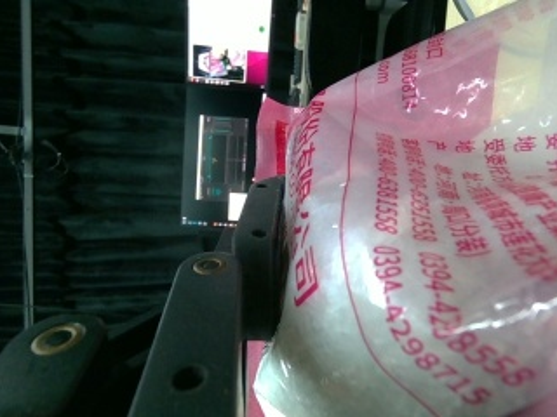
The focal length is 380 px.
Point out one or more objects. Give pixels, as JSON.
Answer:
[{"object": "pink printed plastic bag", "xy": [479, 226]}]

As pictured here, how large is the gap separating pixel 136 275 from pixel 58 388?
8.734ft

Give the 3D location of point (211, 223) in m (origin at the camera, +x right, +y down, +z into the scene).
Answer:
(-0.355, 0.080, 2.077)

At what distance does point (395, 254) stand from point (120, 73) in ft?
8.474

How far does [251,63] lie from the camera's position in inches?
75.72

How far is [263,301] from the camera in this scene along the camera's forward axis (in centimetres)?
8.2

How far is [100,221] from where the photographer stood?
2487 mm

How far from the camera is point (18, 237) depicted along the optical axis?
2.524m

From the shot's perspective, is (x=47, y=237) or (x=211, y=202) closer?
(x=211, y=202)

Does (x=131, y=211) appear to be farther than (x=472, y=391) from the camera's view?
Yes

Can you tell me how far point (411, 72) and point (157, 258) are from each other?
2.554 m

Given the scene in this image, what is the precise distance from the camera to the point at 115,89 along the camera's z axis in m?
2.346

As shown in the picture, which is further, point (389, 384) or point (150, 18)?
point (150, 18)

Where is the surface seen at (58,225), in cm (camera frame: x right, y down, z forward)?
(-138.4, 10.4, 250.1)

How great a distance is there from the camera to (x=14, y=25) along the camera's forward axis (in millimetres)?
2283

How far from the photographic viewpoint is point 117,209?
2.470 m

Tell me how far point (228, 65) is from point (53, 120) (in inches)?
47.80

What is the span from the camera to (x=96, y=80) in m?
2.341
